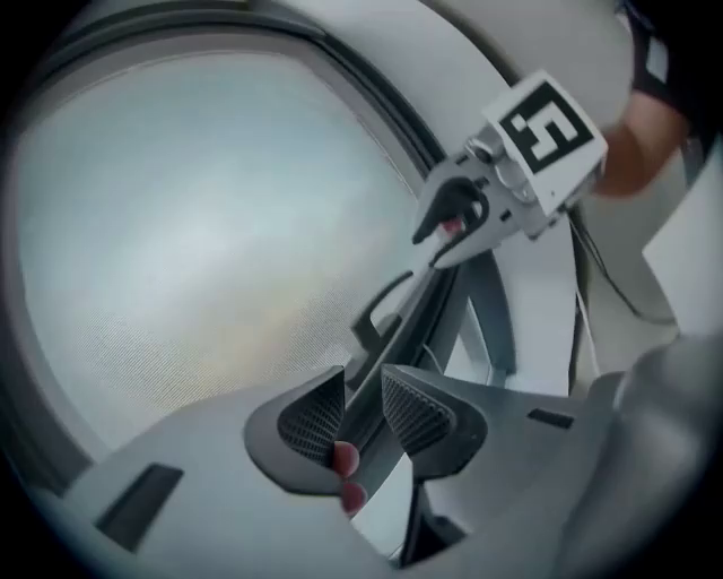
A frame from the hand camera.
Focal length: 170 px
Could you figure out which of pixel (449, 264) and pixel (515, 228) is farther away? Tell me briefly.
Pixel (449, 264) lies farther out.
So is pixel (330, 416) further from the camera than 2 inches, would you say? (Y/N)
Y
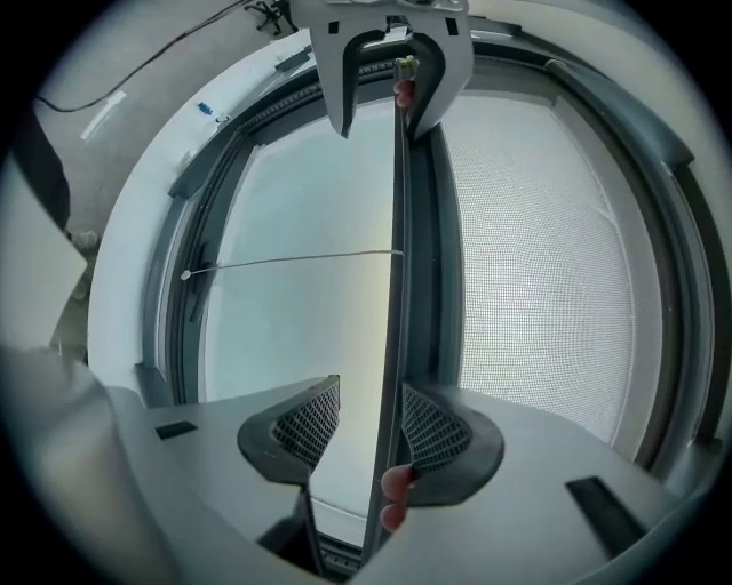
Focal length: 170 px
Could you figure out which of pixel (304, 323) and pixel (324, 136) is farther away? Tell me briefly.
Pixel (324, 136) lies farther out.
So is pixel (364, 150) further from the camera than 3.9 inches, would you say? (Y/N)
Y
